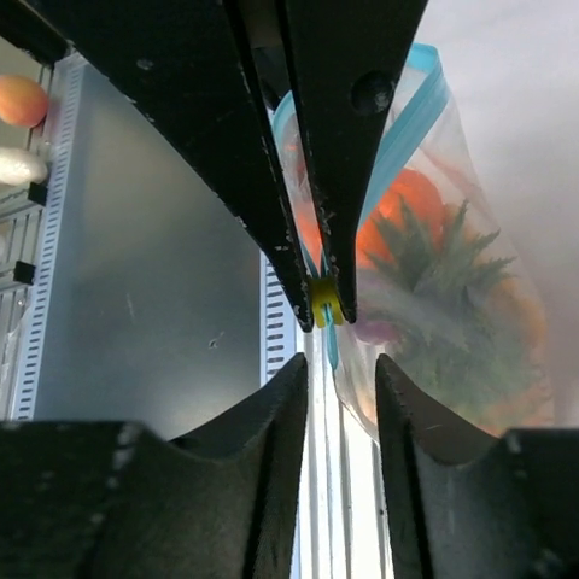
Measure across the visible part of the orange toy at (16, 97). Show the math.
Physical size ≈ 7.1 cm
Endpoints: (11, 124), (21, 76)
Size in the image = √((21 - 11)² + (124 - 76)²) = 49 px
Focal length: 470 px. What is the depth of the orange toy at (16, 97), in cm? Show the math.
Distance from the camera = focal length × physical size / size in the image = 470 × 7.1 / 49 = 68.1 cm
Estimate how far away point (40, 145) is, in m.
0.69
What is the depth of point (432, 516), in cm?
5.8
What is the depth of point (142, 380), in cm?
51.4
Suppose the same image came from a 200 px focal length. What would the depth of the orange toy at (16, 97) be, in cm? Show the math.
Distance from the camera = focal length × physical size / size in the image = 200 × 7.1 / 49 = 29.0 cm
